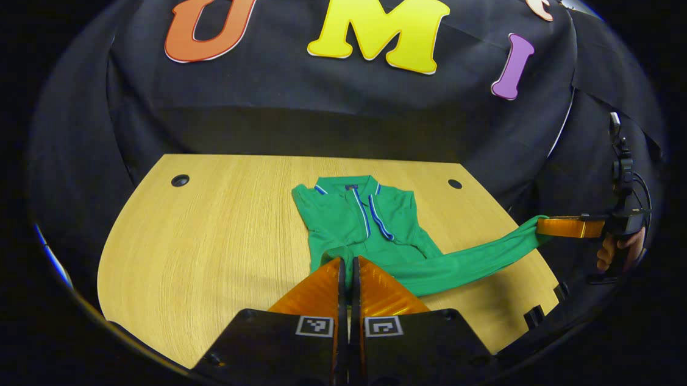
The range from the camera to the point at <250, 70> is 12.7 in.
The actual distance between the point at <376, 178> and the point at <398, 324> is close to 18.3 in.
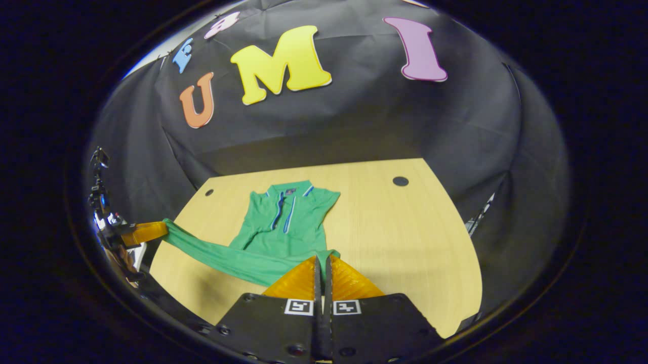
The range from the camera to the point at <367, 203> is 17.6 in.
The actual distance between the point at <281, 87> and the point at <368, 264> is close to 24.6 in.
